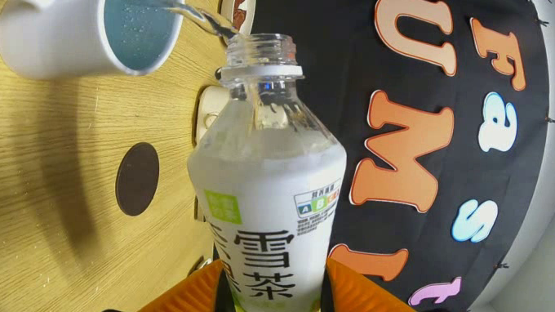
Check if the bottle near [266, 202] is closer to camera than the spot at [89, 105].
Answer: Yes.
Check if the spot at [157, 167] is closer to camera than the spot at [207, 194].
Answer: No.
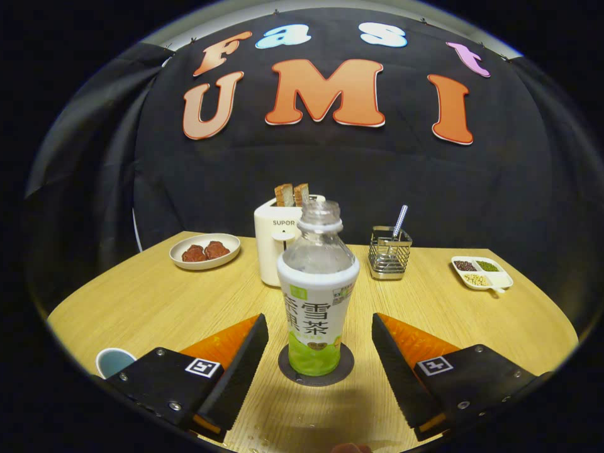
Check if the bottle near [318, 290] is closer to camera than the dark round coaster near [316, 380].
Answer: Yes.
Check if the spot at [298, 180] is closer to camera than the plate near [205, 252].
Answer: No.
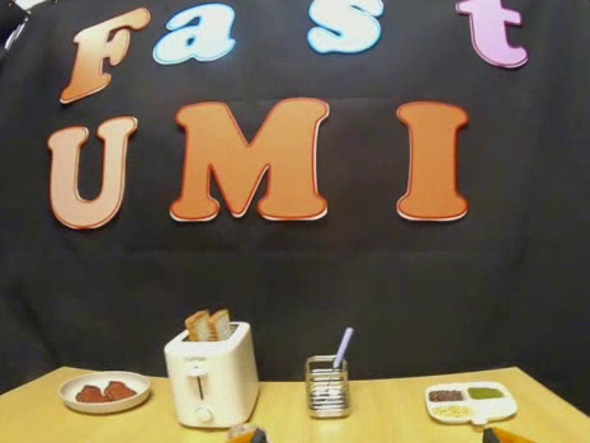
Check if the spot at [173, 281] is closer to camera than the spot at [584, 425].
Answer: No.
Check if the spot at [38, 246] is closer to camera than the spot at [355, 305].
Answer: No.
